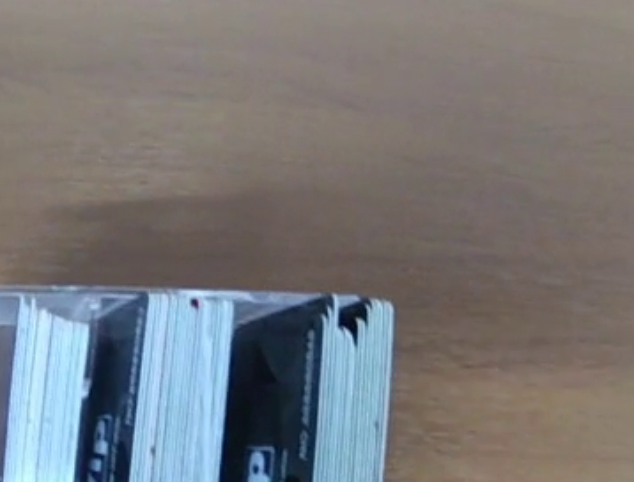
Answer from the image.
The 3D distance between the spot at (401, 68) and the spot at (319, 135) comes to 4.2 cm.
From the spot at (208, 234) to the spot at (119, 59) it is 7.6 cm.
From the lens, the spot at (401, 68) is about 26.8 cm away.
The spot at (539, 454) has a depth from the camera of 23.2 cm.
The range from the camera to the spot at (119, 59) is 26.0 cm.
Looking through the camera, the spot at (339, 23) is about 27.1 cm away.
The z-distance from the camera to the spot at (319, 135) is 25.7 cm.
